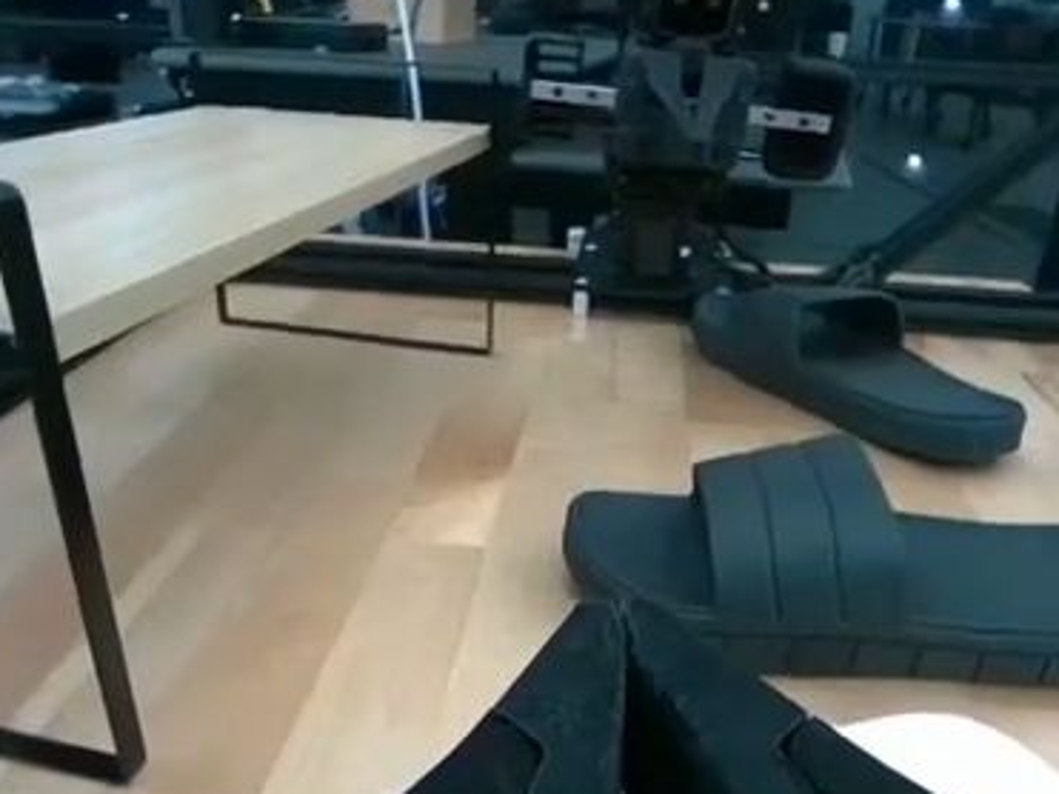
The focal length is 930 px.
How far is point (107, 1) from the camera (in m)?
2.79
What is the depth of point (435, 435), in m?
0.52
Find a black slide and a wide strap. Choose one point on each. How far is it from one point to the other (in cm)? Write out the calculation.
Black slide: at (832, 586), depth: about 33.0 cm
Wide strap: at (806, 532), depth: about 33.6 cm
Difference across the image: about 2.0 cm
Depth difference = 33.6 - 33.0 = 0.6 cm
Distance = sqrt(difference across the image^2 + depth difference^2) = sqrt(2.0^2 + 0.6^2) = 2.1 cm
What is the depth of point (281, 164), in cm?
42.5
